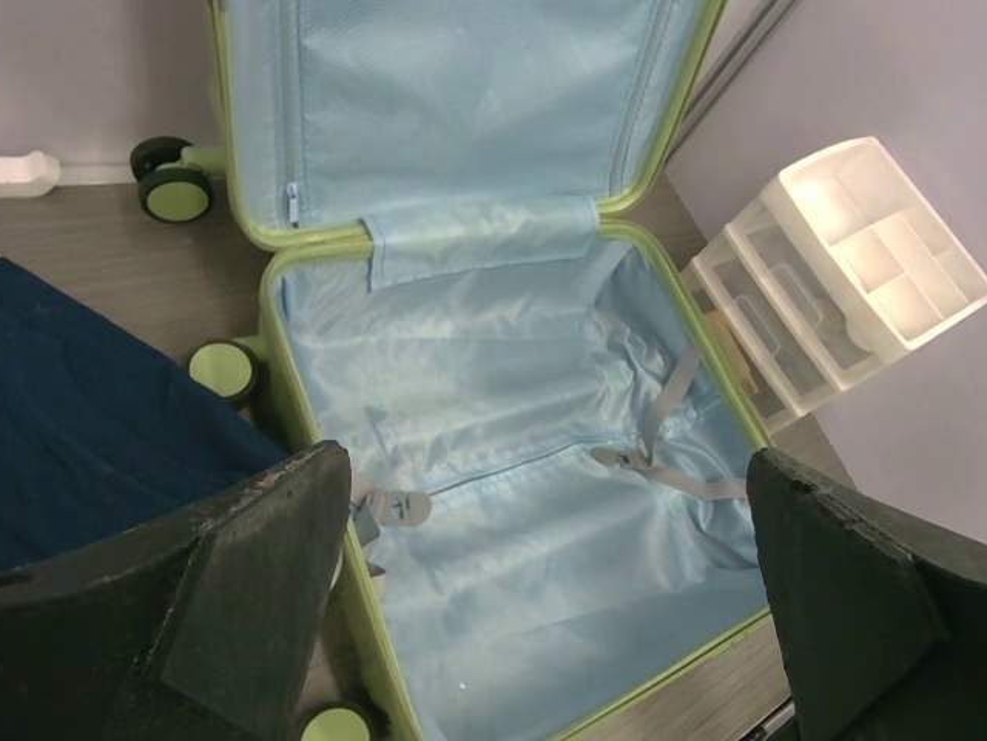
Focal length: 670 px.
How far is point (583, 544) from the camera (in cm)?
63.5
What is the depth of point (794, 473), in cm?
12.0
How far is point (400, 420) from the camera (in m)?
0.61
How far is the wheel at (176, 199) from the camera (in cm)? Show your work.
Real size ~ 4.7 cm
Endpoints: (176, 167), (176, 223)
Size in the image = 223 - 167 = 56 px
Depth = focal length * real size / size in the image = 670 * 4.7 / 56 = 56.2 cm
